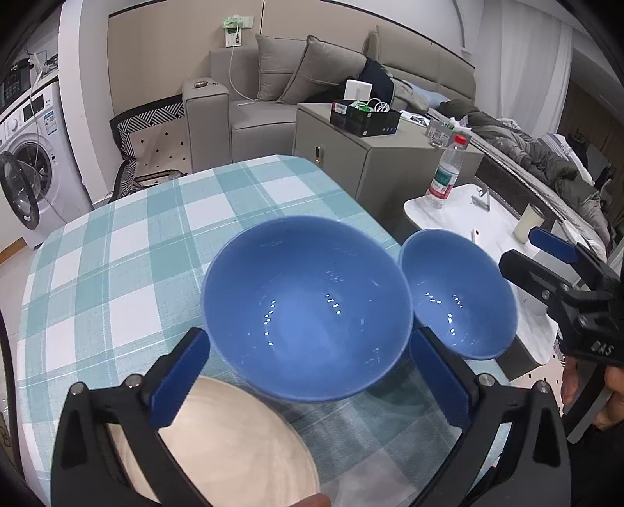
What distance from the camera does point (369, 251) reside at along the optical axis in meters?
0.227

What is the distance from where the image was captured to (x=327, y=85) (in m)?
1.067

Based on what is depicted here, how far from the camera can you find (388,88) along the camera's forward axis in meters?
1.062

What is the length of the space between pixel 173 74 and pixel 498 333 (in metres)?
1.865

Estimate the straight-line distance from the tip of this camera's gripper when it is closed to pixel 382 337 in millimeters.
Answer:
92

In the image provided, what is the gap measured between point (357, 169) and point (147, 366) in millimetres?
617

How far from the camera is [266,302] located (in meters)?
0.237

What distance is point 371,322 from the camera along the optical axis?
0.214 metres

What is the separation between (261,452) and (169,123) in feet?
5.927

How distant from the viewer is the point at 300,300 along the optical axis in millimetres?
252

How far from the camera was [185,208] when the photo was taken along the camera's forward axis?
0.371 m

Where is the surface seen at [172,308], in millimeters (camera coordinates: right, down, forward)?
(-168, 60, 252)

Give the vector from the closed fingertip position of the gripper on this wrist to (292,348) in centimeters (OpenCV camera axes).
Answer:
(-1.7, 5.2, 8.9)

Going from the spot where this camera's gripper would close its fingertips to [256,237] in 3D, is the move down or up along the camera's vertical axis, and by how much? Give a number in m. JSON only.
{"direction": "up", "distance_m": 0.055}

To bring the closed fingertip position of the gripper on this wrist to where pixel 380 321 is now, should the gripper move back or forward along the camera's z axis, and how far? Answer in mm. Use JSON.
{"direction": "forward", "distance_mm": 74}

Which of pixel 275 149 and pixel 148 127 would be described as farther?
pixel 148 127

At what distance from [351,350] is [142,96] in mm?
1801

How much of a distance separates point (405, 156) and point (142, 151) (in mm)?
1683

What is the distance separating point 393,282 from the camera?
206 millimetres

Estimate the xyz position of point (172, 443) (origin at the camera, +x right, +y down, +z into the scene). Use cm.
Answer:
(-13.2, 17.6, 14.8)

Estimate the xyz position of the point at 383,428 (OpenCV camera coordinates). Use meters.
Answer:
(0.074, 0.172, 0.191)

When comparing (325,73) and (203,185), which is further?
(325,73)

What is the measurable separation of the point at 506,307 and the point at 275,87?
1509 mm

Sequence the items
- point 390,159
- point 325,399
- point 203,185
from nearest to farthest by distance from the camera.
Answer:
1. point 325,399
2. point 203,185
3. point 390,159

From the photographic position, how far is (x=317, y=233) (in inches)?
9.49

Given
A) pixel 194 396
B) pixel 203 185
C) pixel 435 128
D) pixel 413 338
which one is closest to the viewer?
pixel 413 338

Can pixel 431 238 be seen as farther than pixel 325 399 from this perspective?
Yes
